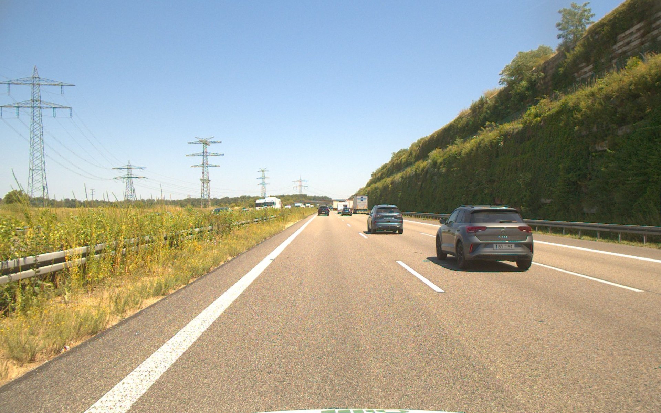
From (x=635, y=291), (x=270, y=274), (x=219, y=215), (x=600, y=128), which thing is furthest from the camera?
(x=600, y=128)

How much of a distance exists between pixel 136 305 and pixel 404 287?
4979 mm

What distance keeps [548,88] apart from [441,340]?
57791 mm

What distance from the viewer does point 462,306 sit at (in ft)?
28.4

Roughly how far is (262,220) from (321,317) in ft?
99.3

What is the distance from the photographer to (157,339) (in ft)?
21.1

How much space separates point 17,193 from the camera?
9.30 meters

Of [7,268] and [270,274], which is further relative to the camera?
[270,274]

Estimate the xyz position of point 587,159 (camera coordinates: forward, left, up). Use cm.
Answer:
(3600, -1628, 266)

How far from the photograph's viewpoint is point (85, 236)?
1026 cm

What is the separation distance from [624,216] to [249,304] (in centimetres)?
2551

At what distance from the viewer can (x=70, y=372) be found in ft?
16.7

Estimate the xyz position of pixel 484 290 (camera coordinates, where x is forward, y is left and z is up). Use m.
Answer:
(10.20, -2.72, -1.54)

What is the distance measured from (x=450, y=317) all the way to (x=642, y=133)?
25.8 metres

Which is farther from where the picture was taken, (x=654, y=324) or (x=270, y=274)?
(x=270, y=274)

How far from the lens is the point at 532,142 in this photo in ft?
151

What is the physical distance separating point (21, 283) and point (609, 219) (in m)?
29.8

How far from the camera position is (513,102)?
67059 millimetres

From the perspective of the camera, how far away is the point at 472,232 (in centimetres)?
1256

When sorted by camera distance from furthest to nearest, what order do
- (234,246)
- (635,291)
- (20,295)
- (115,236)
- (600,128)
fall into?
(600,128) → (234,246) → (115,236) → (635,291) → (20,295)

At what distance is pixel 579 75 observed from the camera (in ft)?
169

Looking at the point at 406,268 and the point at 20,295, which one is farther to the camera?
the point at 406,268

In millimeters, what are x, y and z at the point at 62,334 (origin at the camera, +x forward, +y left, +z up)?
(5922, 2908, -1337)
